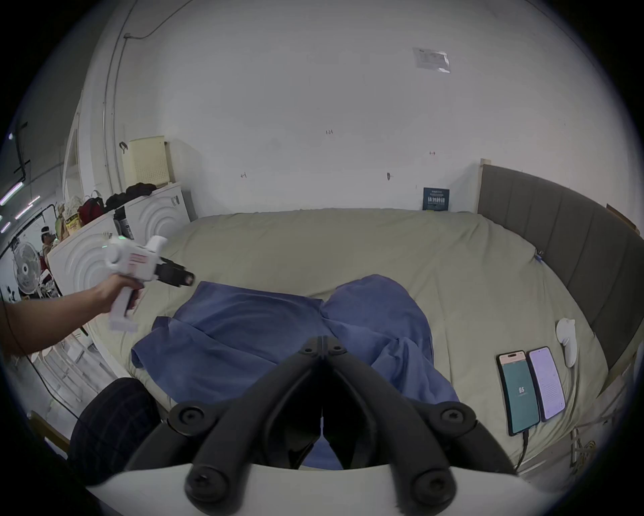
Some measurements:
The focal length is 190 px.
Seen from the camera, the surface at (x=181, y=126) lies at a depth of 108.1 centimeters.
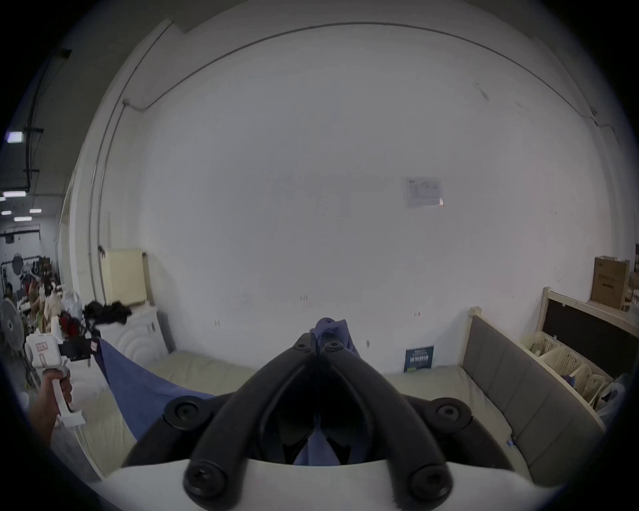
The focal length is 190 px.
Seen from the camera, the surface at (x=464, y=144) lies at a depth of 82.3 centimeters.
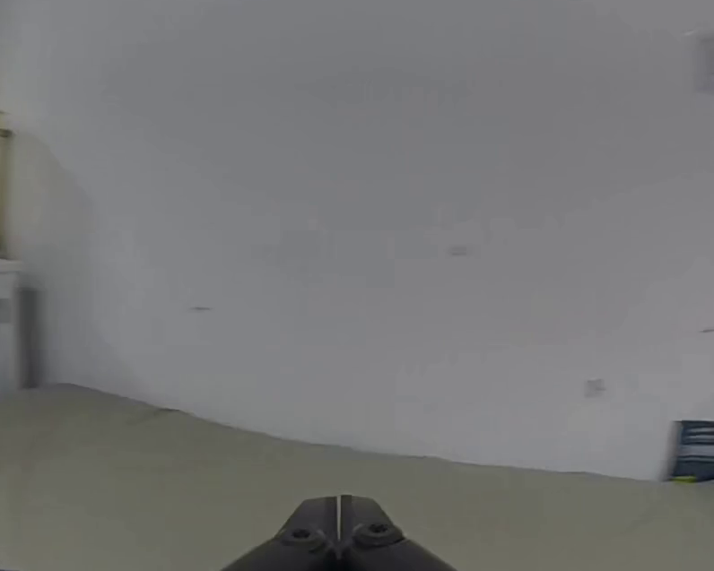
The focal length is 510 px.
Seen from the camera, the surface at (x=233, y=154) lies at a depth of 126.1 centimeters.
